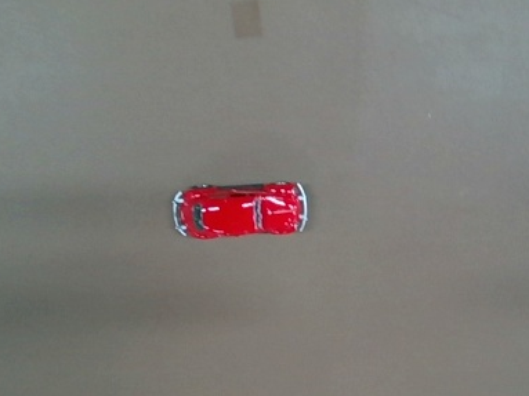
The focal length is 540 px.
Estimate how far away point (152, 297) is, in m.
0.508
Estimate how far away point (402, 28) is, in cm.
46.0
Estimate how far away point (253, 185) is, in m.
0.481
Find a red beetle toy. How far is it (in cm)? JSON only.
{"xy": [239, 209], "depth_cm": 46.1}
